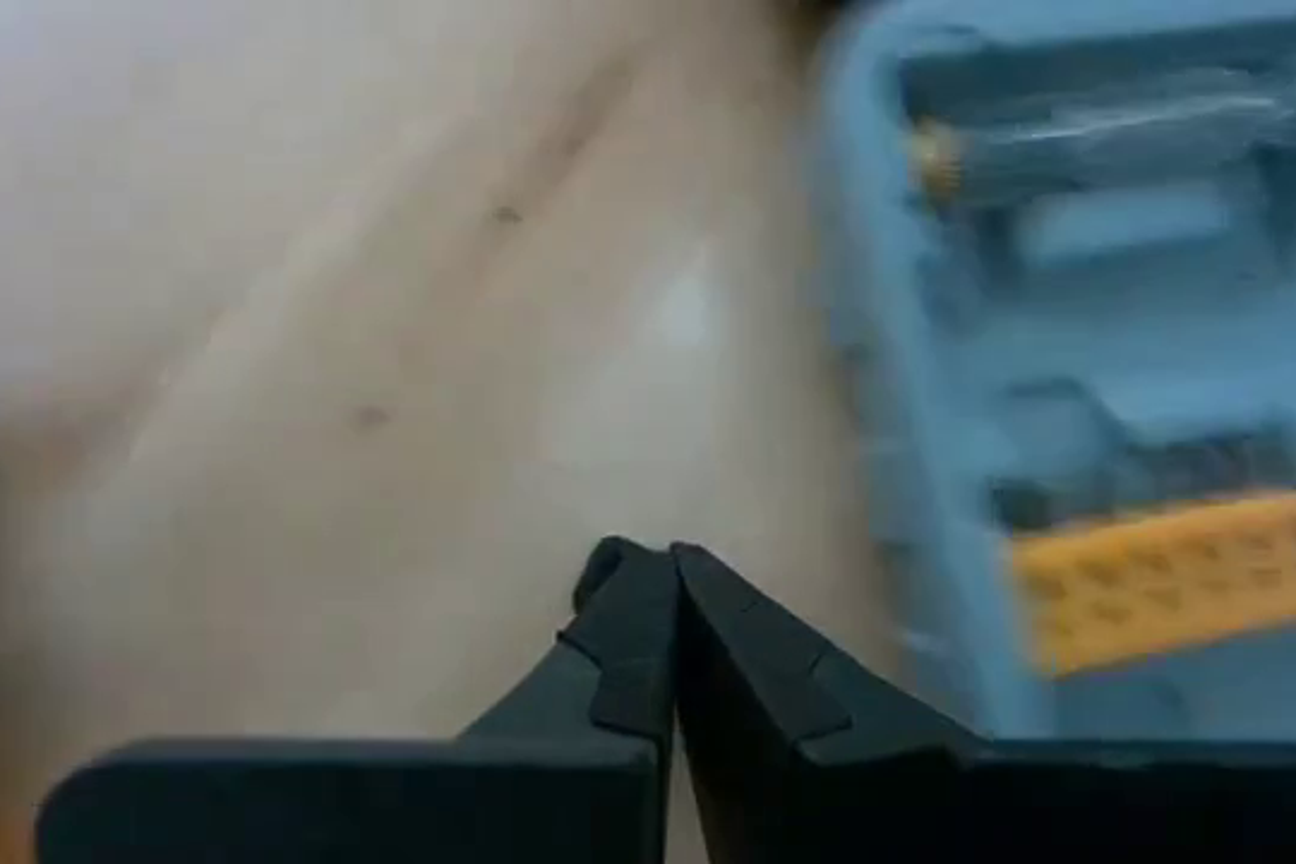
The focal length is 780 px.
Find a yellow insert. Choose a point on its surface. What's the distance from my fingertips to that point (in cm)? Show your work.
Where the fingertips would meet: at (669, 576), depth ≈ 11.0 cm
Yellow insert: at (1167, 577), depth ≈ 10.6 cm
Forward = object depth − fingertip depth = 10.6 − 11.0 = -0.4 cm
Right of the fingertips ≈ 6.8 cm
Down from the fingertips ≈ 0.0 cm
Total distance = √(forward² + right² + down²) = √((-0.4)² + 6.8² + 0.0²) = 6.8 cm
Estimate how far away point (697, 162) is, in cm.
11.5
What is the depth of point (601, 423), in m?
0.11
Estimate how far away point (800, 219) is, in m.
0.12
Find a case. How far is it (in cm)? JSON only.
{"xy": [1095, 315], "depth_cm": 12.0}
